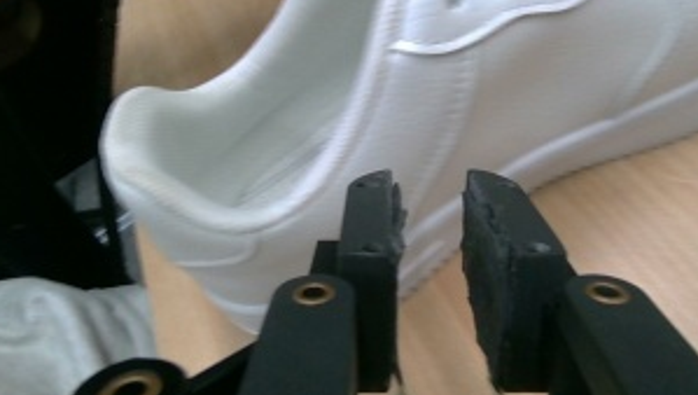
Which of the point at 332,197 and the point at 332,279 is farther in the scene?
the point at 332,197

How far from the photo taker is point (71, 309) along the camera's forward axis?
0.256 meters

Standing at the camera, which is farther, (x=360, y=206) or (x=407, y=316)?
(x=407, y=316)

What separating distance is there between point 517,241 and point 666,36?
0.364ft

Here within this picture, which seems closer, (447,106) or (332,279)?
(332,279)

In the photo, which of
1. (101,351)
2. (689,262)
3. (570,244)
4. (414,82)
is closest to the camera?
(414,82)

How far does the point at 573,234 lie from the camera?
6.95 inches

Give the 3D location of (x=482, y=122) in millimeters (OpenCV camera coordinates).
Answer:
(37, -21, 139)

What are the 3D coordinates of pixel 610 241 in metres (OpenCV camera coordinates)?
(0.091, 0.015, 0.169)

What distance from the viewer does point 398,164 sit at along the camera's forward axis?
5.25 inches

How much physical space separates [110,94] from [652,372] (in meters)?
0.384

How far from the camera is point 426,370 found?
17.4cm

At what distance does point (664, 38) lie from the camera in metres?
0.143

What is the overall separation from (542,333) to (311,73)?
0.137m

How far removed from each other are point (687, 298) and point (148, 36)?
0.388 m

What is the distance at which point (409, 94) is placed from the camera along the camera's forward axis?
125 millimetres

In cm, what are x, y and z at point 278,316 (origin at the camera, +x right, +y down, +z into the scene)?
(-0.9, 1.6, 6.9)

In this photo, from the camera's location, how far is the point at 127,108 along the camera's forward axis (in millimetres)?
159

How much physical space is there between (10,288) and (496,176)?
28.0 centimetres

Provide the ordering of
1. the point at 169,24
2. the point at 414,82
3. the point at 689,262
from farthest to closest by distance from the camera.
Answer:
the point at 169,24
the point at 689,262
the point at 414,82

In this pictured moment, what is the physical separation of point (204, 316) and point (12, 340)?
0.337ft

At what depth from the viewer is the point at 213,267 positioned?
15.1 cm

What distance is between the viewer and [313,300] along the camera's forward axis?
0.235ft
